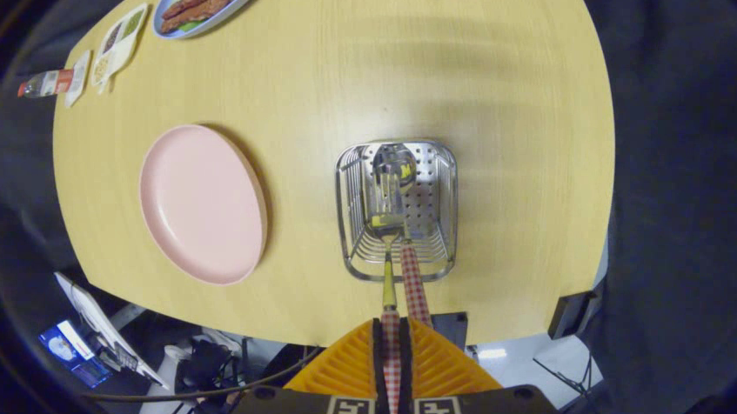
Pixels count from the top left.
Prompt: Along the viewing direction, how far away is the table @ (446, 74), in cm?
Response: 23.8 cm

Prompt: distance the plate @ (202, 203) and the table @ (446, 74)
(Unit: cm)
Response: 32.7 cm

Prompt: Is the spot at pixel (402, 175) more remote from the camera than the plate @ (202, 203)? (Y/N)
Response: N

